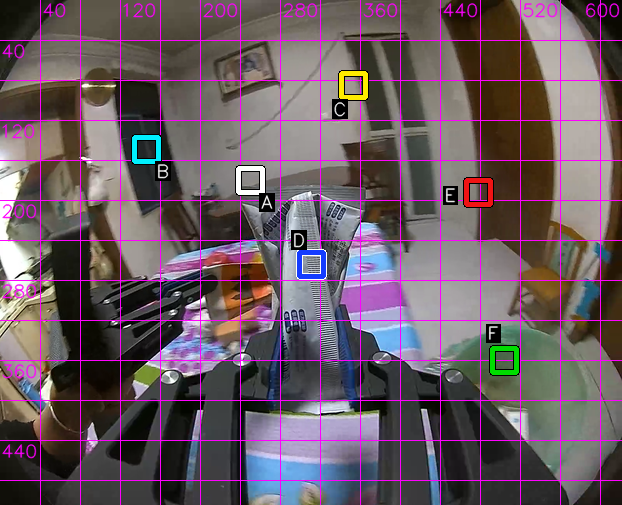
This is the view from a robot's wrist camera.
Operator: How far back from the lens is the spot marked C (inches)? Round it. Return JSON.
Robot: {"value_in": 72}
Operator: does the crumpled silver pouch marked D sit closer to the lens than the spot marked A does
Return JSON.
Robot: {"value": true}
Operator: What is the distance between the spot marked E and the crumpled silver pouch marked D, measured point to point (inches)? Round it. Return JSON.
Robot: {"value_in": 83}
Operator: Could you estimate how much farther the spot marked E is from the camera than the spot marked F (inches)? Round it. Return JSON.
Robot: {"value_in": 53}
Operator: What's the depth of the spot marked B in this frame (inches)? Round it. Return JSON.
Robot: {"value_in": 68}
